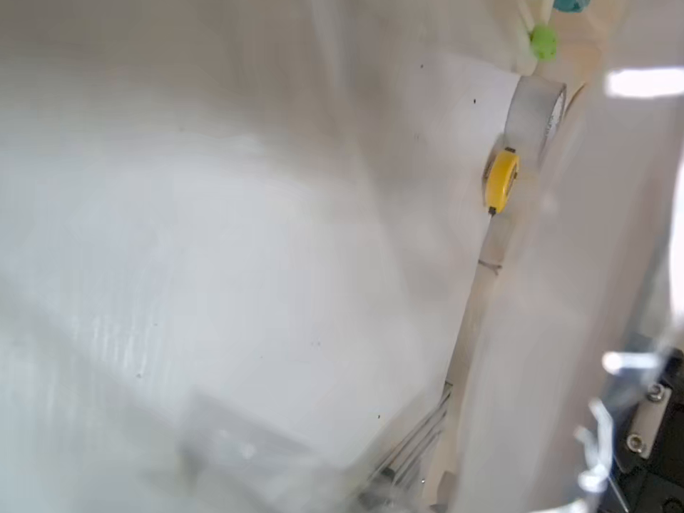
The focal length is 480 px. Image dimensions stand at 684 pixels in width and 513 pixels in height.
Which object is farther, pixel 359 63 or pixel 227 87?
pixel 359 63

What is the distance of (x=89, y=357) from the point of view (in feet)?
0.56

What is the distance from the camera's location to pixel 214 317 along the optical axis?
0.702 ft

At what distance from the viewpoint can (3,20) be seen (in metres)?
0.13

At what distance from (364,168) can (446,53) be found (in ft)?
0.37

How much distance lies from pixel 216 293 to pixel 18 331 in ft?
0.23

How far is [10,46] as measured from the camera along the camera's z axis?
0.429 ft

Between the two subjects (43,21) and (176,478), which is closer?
(43,21)

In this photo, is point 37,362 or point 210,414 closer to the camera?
point 37,362

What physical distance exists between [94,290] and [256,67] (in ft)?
0.30

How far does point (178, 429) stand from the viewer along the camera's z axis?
21.8cm

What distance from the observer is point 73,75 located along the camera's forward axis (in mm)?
143

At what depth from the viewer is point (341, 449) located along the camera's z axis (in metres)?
0.39

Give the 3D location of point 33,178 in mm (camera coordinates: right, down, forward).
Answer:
(-75, -18, 143)

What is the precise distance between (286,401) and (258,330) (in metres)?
0.06

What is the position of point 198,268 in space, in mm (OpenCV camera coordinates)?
(-52, 5, 199)

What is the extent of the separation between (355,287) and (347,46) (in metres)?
0.14

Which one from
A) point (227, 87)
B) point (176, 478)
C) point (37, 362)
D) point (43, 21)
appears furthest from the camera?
point (176, 478)

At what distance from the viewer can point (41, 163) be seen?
0.14 m

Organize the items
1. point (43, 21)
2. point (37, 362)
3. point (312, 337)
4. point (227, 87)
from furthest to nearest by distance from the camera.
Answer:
1. point (312, 337)
2. point (227, 87)
3. point (37, 362)
4. point (43, 21)

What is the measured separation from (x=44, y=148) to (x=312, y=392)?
0.21 m

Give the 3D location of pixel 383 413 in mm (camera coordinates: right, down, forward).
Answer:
(42, 141, 453)

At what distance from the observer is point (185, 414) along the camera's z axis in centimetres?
21.8
